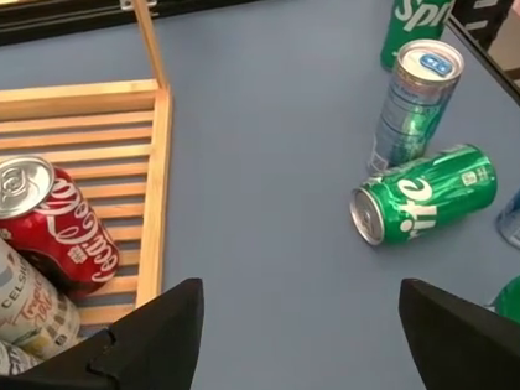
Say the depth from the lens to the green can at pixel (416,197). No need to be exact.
0.34 meters
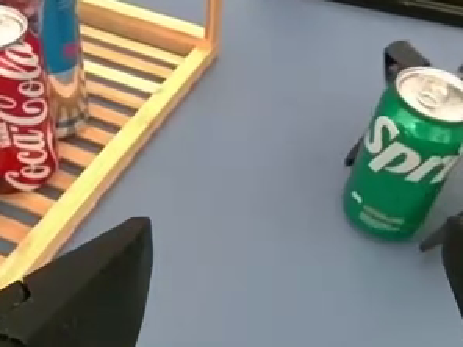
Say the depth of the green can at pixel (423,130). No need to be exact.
0.32 meters
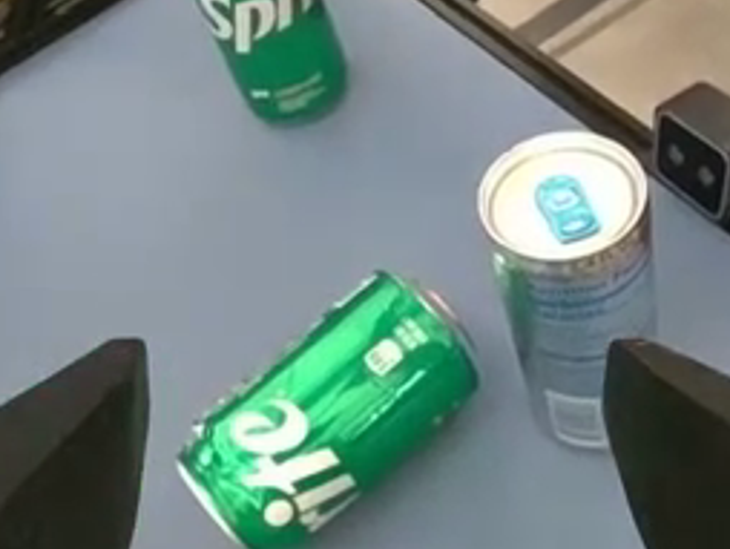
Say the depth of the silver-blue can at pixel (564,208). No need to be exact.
0.30 meters
